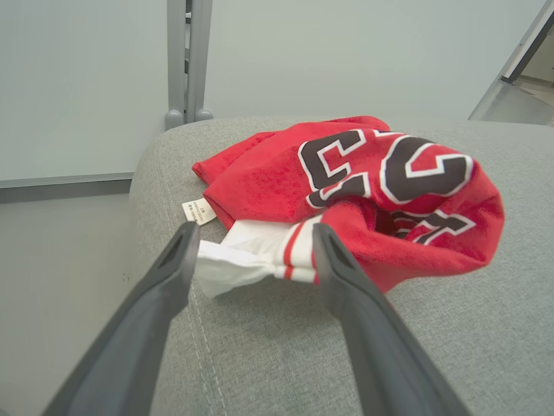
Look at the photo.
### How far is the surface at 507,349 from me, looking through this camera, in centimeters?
It's about 19.8 cm away.

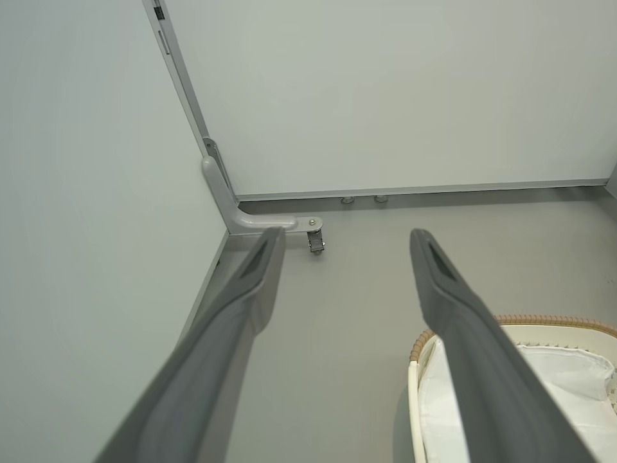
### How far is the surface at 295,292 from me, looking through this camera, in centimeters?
It's about 66.2 cm away.

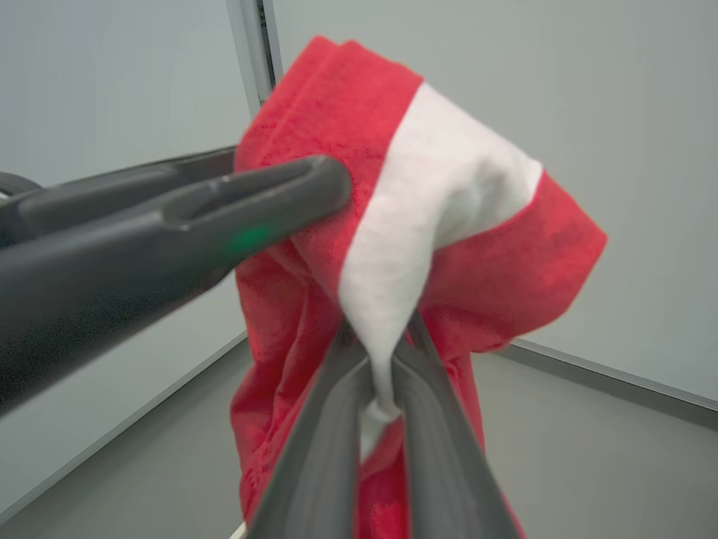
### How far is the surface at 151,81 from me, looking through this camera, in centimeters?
It's about 51.0 cm away.

